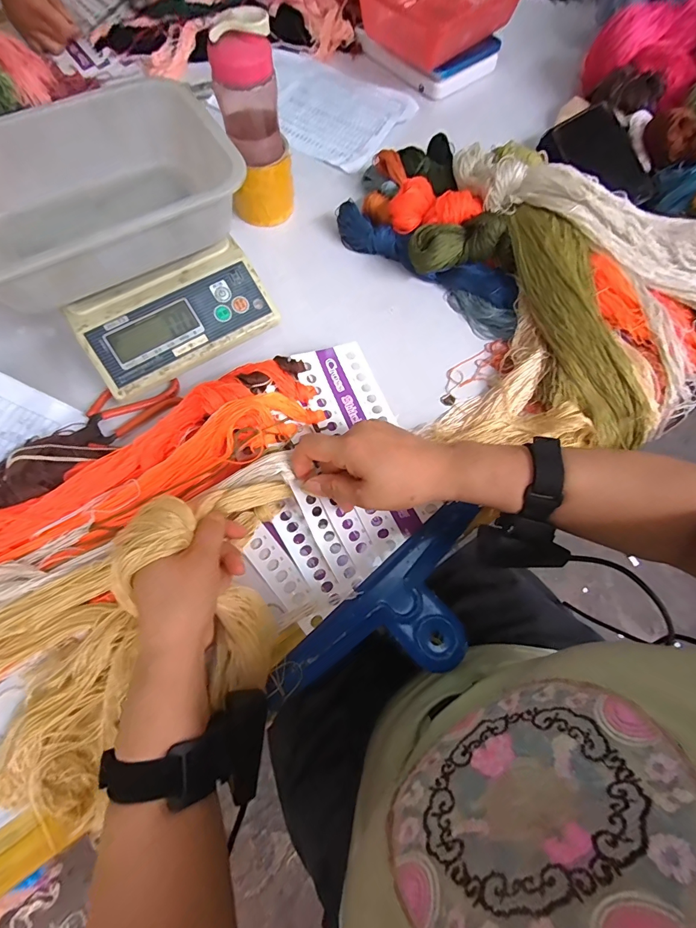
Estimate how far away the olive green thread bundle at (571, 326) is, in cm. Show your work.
Edges: (525, 203), (612, 447)
Physical span ≈ 29.5 cm
Apparent span = √((612 - 525)² + (447 - 203)²) = 259 px
Focal length ≈ 400 px
Depth = focal length × physical span / apparent span = 400 × 29.5 / 259 = 45.6 cm
